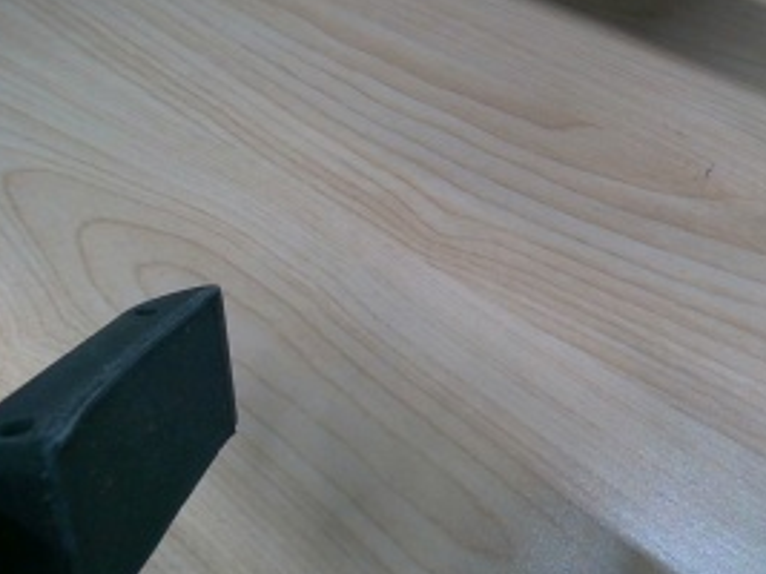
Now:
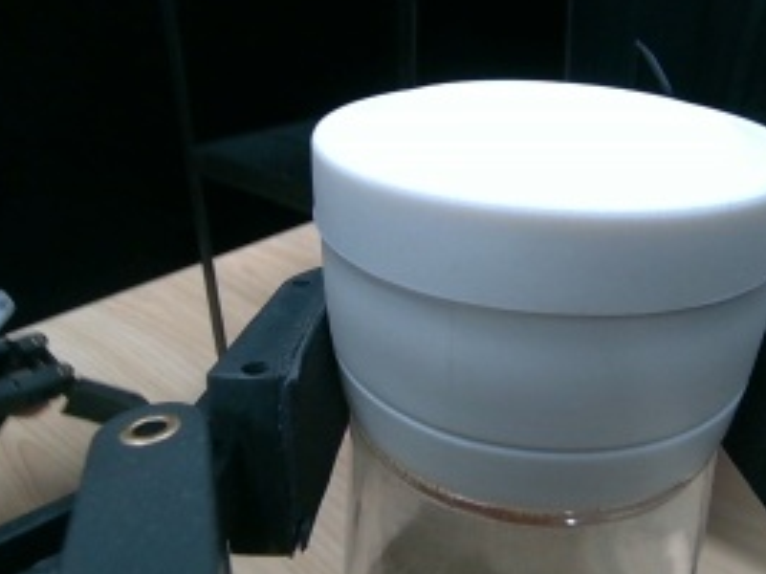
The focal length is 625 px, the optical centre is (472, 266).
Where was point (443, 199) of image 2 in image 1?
moved
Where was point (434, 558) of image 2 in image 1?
moved
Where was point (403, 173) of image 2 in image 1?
out of view
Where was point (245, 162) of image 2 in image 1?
out of view
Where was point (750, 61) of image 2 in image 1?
out of view
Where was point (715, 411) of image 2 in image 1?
moved
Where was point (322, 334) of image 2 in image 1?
on the gripper
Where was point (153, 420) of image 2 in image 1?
on the gripper
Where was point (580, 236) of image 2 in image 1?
out of view
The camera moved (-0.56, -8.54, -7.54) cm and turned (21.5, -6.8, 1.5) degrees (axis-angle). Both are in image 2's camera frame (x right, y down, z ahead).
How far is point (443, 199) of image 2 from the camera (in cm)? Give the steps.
In image 1: it moved, so can't triangulate
Estimated depth ≈ 5.7 cm
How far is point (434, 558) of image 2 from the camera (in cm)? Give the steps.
In image 1: it moved, so can't triangulate
Estimated depth ≈ 7.6 cm
